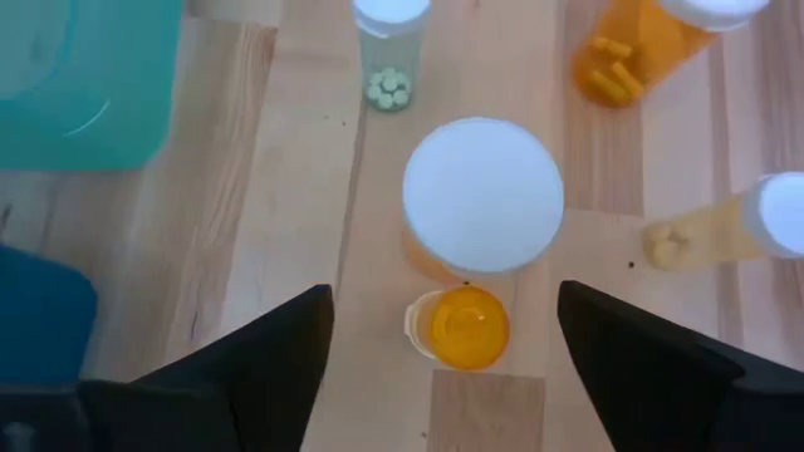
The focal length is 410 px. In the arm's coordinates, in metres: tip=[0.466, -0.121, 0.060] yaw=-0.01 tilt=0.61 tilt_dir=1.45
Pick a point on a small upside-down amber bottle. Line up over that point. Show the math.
Small upside-down amber bottle: at (465, 328)
Where the gripper would land: (443, 301)
Offset right in the image ≈ 0.006 m
Offset up in the image ≈ -0.007 m
Image right, in the arm's axes = (cos(yaw), sin(yaw)) = (cos(-0.01), sin(-0.01)) = (1.000, -0.010)
Image up, in the arm's axes = (-sin(yaw), cos(yaw)) = (0.010, 1.000)
Move = offset right × image right + offset up × image up = 0.006 × (1.000, -0.010) + (-0.007) × (0.010, 1.000) = (0.006, -0.007) m
New position = tip + move = (0.466, -0.121) + (0.006, -0.007) = (0.472, -0.128) m
Distance to move = √(0.006² + (-0.007)²) = 0.009 m
Already lined up (within 0.02 m)? 0.009 < 0.02, so yes
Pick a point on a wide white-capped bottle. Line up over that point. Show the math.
Wide white-capped bottle: at (484, 197)
Where the gripper would land: (443, 301)
Offset right in the image ≈ 0.011 m
Offset up in the image ≈ 0.027 m
Image right, in the arm's axes = (cos(yaw), sin(yaw)) = (cos(-0.01), sin(-0.01)) = (1.000, -0.010)
Image up, in the arm's axes = (-sin(yaw), cos(yaw)) = (0.010, 1.000)
Move = offset right × image right + offset up × image up = 0.011 × (1.000, -0.010) + 0.027 × (0.010, 1.000) = (0.011, 0.027) m
New position = tip + move = (0.466, -0.121) + (0.011, 0.027) = (0.477, -0.094) m
Distance to move = √(0.011² + 0.027²) = 0.029 m
Already lined up (within 0.02 m)? 0.029 ≥ 0.02, so no
